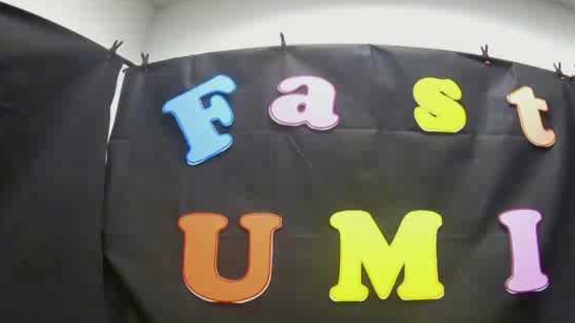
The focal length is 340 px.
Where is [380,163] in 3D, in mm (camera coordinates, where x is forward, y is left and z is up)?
(984, -277, 2)

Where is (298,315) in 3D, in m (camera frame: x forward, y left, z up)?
(0.815, -0.034, -0.473)

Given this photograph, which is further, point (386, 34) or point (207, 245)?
point (386, 34)

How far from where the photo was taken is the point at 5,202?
616 mm

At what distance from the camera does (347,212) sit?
92.7 cm

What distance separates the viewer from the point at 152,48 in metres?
1.548

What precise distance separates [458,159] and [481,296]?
19.22 inches

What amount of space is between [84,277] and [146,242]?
8.73 inches

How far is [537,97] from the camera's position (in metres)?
1.049

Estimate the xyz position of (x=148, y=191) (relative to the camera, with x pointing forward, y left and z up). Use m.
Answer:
(0.946, 0.421, -0.087)

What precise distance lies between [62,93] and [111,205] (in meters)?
0.447

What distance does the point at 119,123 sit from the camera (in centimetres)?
104.1

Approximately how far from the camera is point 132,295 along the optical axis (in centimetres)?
82.0

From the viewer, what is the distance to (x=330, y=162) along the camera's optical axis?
98.5 centimetres

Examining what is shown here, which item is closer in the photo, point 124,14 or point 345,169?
point 345,169

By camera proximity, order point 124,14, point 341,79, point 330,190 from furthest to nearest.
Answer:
point 124,14
point 341,79
point 330,190

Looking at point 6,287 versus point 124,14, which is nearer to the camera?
point 6,287

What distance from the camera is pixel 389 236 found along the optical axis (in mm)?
899

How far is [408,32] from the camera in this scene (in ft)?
4.165

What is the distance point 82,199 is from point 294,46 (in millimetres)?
909

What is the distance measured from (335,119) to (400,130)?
21.1cm

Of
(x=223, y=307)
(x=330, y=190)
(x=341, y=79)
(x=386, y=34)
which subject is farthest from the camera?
(x=386, y=34)

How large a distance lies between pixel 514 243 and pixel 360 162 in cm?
56.2
